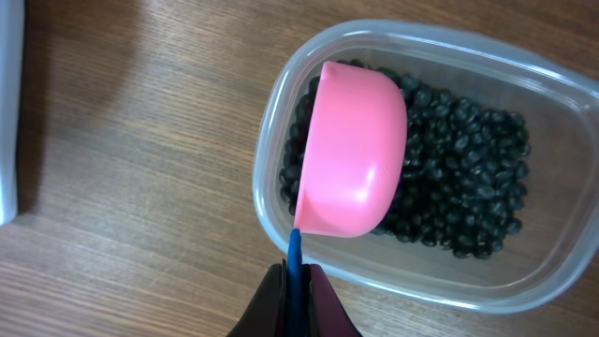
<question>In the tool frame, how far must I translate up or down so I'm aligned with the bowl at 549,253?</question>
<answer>Down by 3 in</answer>
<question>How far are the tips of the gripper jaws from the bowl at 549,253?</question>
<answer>Around 9 in</answer>
